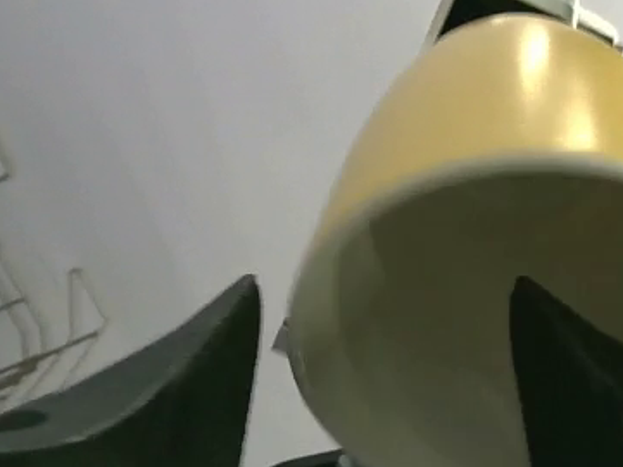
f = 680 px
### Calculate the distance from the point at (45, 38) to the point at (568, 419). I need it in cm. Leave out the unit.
73.6

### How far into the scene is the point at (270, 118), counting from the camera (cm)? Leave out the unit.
74.5

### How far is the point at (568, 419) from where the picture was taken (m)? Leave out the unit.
0.096

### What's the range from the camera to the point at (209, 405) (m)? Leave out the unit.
0.109

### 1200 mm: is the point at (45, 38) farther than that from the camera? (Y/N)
N

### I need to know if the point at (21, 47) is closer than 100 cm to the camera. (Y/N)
Y

